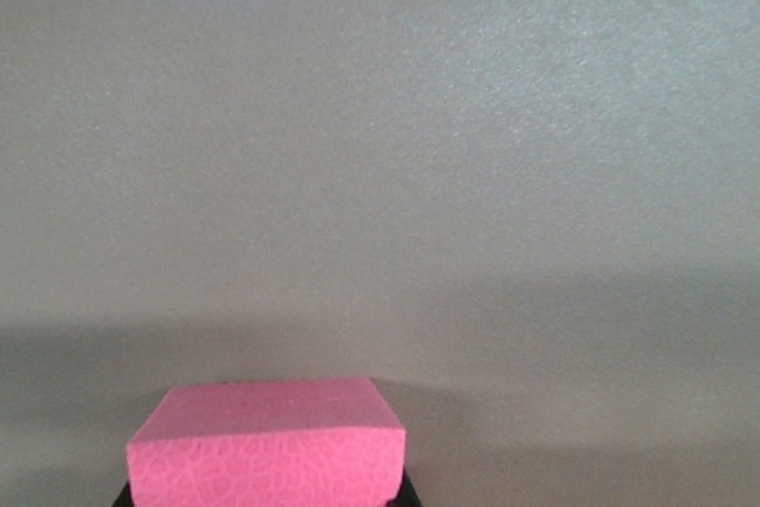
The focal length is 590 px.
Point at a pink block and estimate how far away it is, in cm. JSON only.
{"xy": [264, 482], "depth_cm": 12.4}
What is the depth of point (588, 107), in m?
0.171
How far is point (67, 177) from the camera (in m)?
0.183
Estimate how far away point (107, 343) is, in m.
0.187
